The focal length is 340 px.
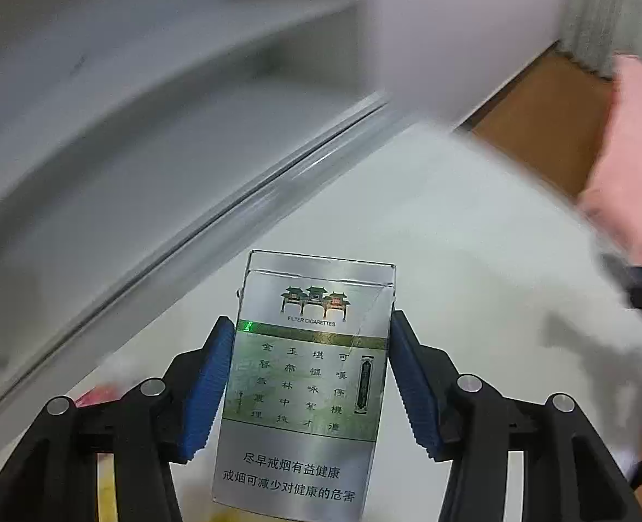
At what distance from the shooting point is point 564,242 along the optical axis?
0.246m

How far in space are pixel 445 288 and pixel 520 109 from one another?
1713 millimetres

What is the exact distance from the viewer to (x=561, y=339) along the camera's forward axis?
0.204m

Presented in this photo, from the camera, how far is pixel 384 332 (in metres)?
0.113

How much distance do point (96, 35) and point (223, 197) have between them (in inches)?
8.48

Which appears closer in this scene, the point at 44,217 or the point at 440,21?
the point at 44,217

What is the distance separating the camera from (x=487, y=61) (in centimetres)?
102.4

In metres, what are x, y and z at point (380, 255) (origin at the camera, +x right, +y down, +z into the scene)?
(0.044, -0.004, 0.249)

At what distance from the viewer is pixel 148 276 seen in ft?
0.811

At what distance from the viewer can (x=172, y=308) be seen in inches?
9.16

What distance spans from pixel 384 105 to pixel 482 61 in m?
1.000

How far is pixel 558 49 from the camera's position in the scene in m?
1.833

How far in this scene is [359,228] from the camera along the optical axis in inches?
10.34

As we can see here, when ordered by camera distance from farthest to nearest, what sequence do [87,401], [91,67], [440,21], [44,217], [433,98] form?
[433,98]
[440,21]
[44,217]
[91,67]
[87,401]

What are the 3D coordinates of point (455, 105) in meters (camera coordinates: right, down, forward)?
(0.490, -0.544, 1.045)

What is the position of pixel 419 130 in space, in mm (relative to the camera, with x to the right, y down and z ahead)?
(104, -135, 322)

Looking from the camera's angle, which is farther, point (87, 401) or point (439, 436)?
point (87, 401)

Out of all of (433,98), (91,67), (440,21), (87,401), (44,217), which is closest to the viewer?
(87,401)

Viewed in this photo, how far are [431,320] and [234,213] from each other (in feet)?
0.585

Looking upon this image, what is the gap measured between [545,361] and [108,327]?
0.331 m

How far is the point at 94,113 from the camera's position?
170 mm

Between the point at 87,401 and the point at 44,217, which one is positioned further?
the point at 44,217

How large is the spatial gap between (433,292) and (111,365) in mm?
244
